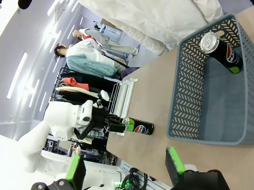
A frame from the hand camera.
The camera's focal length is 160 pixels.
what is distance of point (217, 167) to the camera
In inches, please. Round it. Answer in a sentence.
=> Measured from the camera, point (217, 167) is 15 inches away.
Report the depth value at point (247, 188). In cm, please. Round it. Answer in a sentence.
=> The depth of point (247, 188) is 25 centimetres.
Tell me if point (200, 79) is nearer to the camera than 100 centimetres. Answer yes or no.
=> yes
